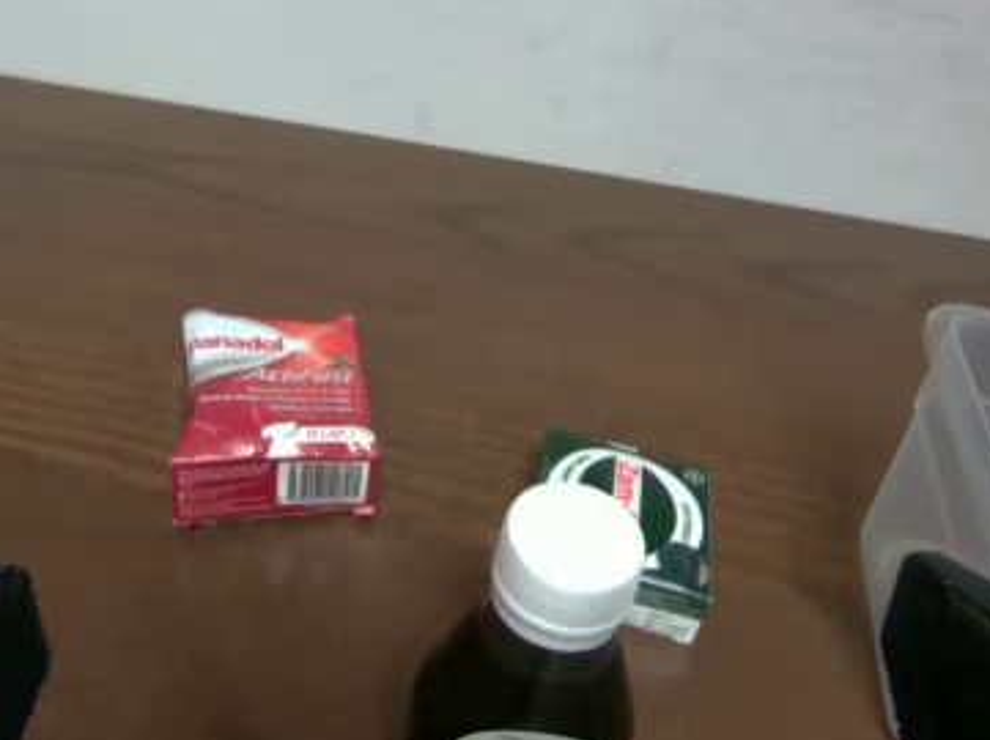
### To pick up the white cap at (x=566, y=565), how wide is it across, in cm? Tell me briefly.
In reality, the white cap at (x=566, y=565) is 2.8 centimeters wide.

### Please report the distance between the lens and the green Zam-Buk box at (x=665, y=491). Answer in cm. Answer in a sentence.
The camera sees the green Zam-Buk box at (x=665, y=491) at a depth of 31.6 centimeters.

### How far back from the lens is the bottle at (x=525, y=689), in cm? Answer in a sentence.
The photo places the bottle at (x=525, y=689) at a depth of 18.5 centimeters.

